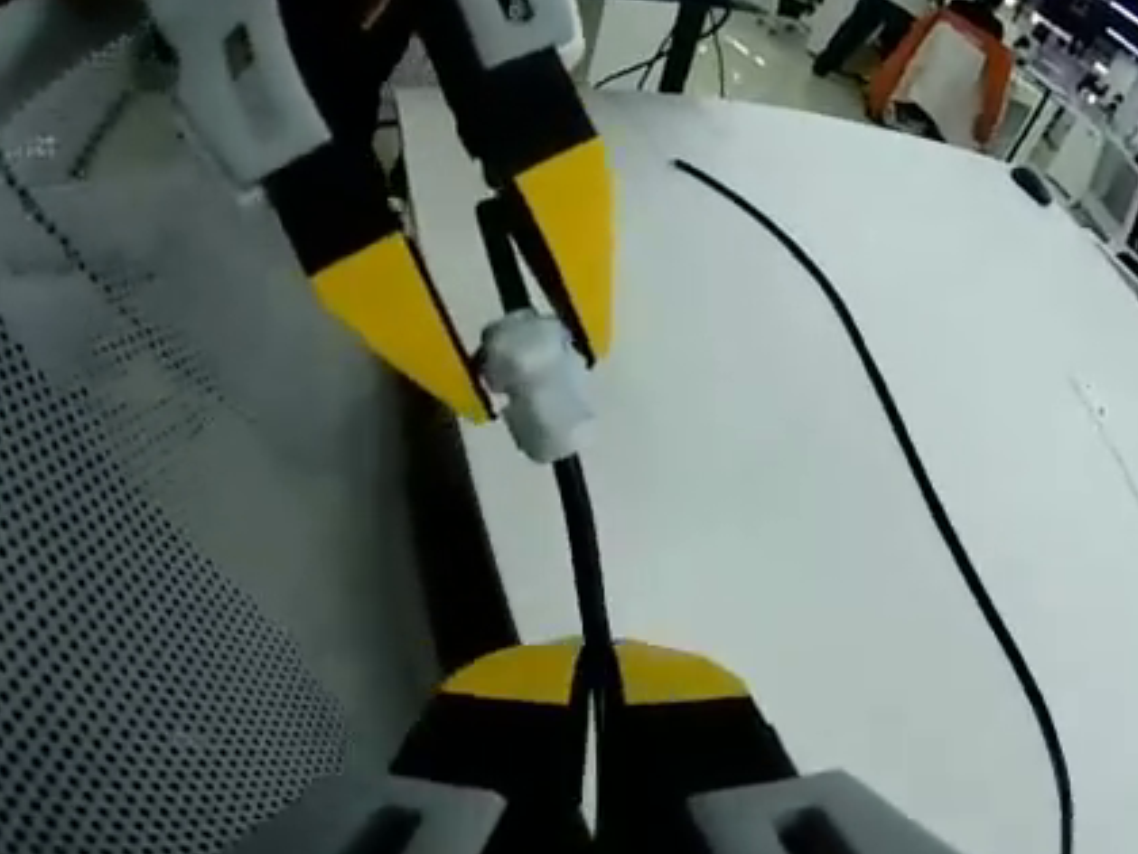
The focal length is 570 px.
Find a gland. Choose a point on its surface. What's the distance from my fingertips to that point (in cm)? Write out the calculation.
Where the fingertips would meet: at (623, 654), depth ~ 12.5 cm
Gland: at (529, 383), depth ~ 11.8 cm
Forward = object depth - fingertip depth = 11.8 - 12.5 = -0.7 cm
Right of the fingertips ~ -2.0 cm
Down from the fingertips ~ -6.4 cm
Straight-line distance = sqrt(forward**2 + right**2 + down**2) = sqrt((-0.7)**2 + (-2.0)**2 + (-6.4)**2) = 6.7 cm
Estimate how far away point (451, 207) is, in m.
0.37
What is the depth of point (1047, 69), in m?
2.40
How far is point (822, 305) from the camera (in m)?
0.40
